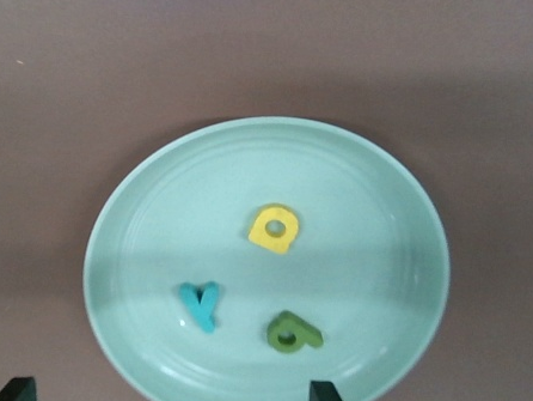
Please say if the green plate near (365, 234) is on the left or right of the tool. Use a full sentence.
Measured against the claw, the green plate near (365, 234) lies right.
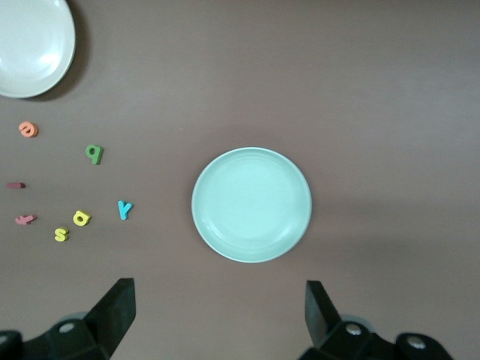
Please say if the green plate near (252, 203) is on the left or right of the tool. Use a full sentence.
Measured against the claw, the green plate near (252, 203) lies right.
